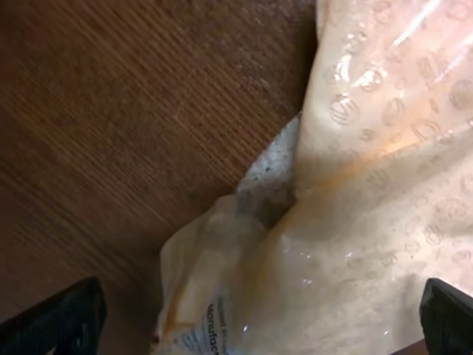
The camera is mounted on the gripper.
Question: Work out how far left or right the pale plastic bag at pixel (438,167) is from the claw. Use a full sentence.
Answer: The left/right displacement of the pale plastic bag at pixel (438,167) relative to the tool tip is 5.2 centimeters to the right.

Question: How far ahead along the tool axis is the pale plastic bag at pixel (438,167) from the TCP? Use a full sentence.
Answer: The forward distance from the fingertips along the gripper's axis to the pale plastic bag at pixel (438,167) is 1.7 centimeters.

